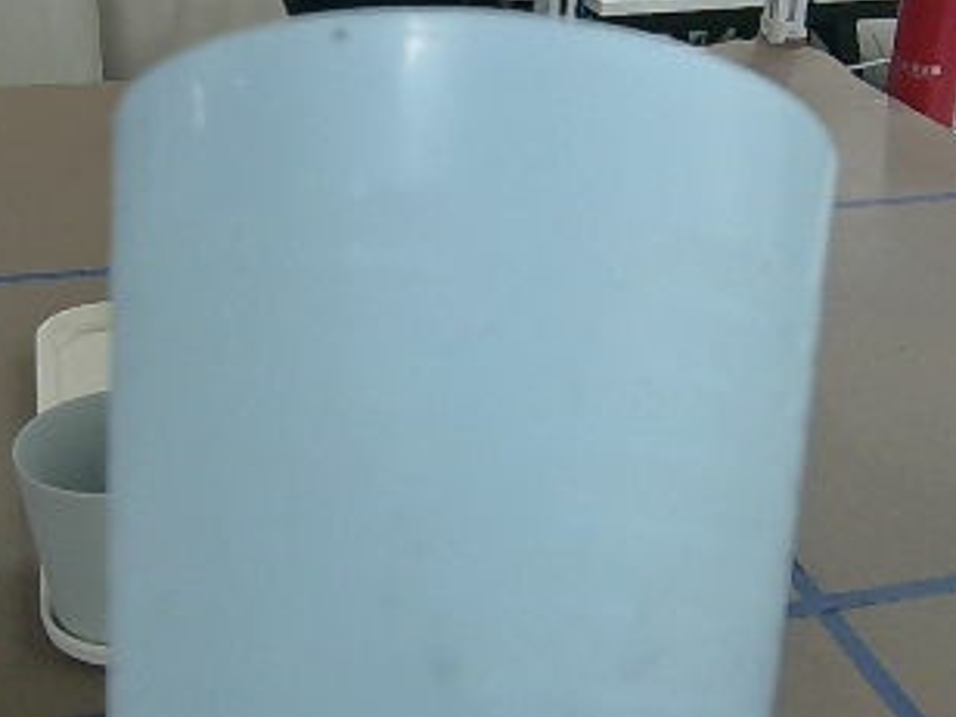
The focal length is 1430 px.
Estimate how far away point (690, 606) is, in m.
0.133
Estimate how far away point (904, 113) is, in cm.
120.4
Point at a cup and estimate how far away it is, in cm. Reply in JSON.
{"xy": [470, 274], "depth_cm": 12.4}
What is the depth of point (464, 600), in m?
0.125
